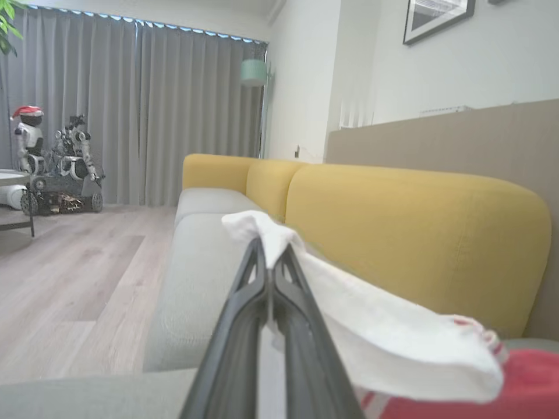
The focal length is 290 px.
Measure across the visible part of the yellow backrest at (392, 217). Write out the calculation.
Real size ≈ 107.0 cm
Edges: (291, 180), (542, 272)
Size in pixels = √((542 − 291)² + (272 − 180)²) = 267 px
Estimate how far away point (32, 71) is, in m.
2.97
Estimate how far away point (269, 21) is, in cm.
337.3
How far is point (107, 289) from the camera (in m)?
1.36
